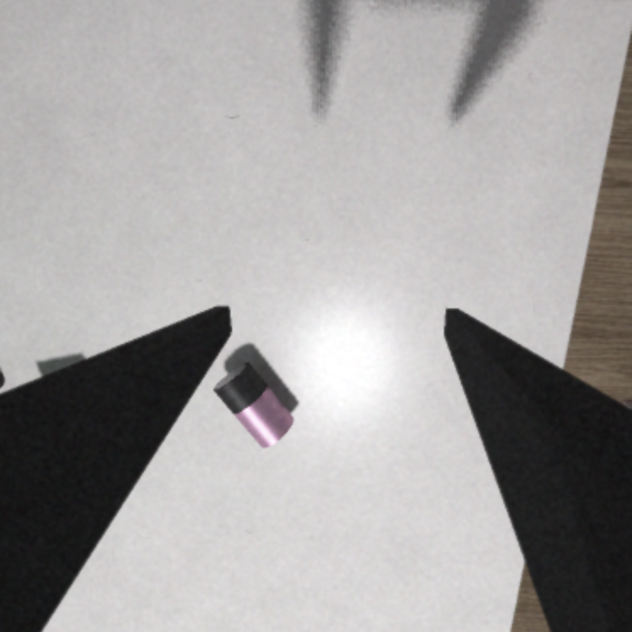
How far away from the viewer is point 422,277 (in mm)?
279

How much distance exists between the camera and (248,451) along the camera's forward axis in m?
0.362

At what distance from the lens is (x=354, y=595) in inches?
15.84

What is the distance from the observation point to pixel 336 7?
0.229 m

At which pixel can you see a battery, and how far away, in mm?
(255, 405), 307 mm

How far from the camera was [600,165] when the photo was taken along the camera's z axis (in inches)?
9.01

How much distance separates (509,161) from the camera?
0.240m

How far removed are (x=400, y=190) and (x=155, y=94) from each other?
0.602 feet

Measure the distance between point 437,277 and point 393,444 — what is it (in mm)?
154

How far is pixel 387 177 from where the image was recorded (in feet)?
0.850

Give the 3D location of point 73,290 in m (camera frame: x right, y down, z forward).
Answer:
(-0.186, -0.024, 0.335)

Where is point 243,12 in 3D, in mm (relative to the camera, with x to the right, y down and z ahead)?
(-44, -200, 241)

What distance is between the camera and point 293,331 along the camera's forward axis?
1.030 ft
